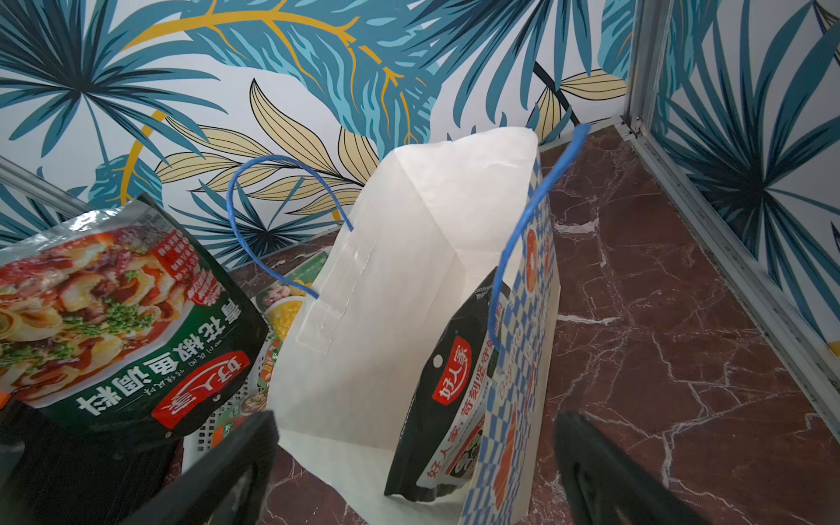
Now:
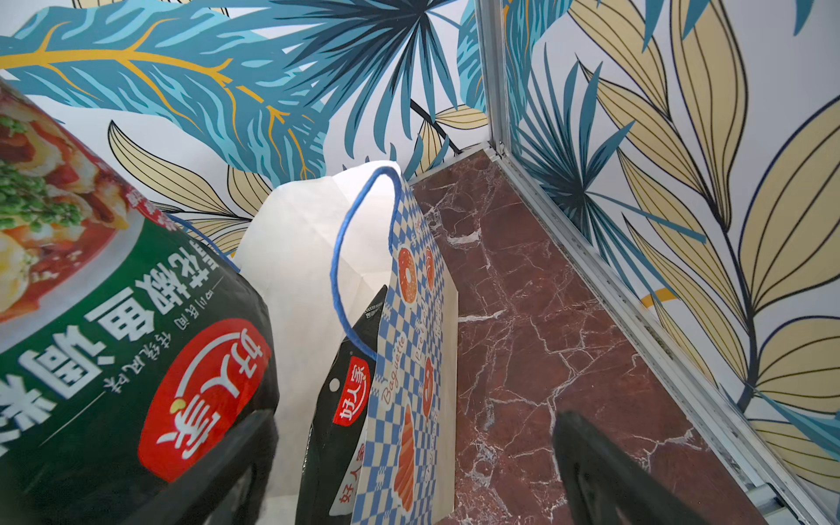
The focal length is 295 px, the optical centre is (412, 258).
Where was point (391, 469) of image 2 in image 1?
[495, 467]
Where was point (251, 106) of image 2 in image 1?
[369, 67]
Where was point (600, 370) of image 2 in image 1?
[750, 420]
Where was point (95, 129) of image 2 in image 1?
[240, 86]
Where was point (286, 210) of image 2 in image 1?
[397, 174]
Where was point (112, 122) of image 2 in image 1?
[254, 80]
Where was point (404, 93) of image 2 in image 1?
[529, 55]
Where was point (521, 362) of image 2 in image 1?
[633, 382]
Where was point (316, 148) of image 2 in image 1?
[424, 114]
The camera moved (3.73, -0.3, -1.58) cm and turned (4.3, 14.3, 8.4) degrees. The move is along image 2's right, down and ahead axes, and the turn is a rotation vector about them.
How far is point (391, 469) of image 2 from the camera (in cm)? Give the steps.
In image 1: (495, 467)
Lens distortion: small, but non-square pixels can throw off triangulation
Depth by eye ≈ 19.5 cm
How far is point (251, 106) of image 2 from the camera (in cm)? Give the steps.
In image 1: (369, 67)
Lens distortion: small, but non-square pixels can throw off triangulation
Depth by eye ≈ 51.2 cm
